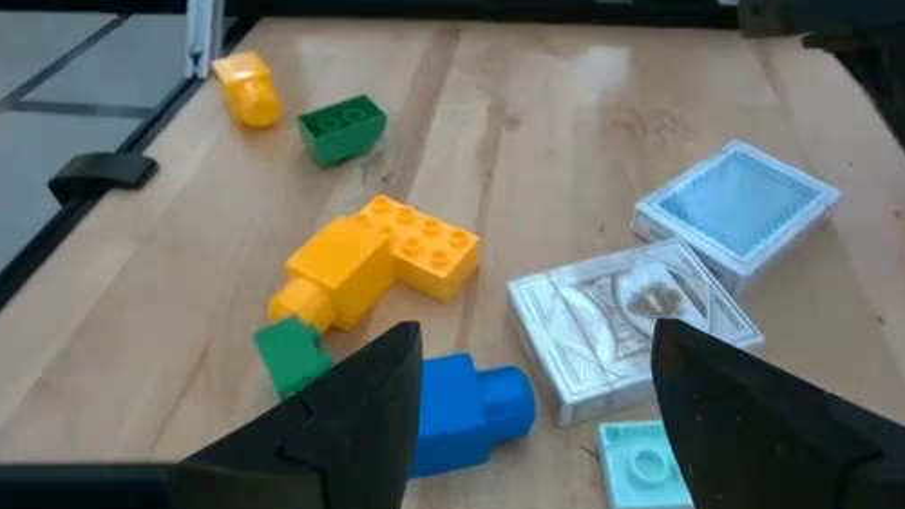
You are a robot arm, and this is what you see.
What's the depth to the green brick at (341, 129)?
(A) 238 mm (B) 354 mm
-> B
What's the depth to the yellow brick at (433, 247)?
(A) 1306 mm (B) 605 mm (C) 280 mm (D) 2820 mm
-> C
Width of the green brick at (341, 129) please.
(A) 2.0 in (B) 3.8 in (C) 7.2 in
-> A
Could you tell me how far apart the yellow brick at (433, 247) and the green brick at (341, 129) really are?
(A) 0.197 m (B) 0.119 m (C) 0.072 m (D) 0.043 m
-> B
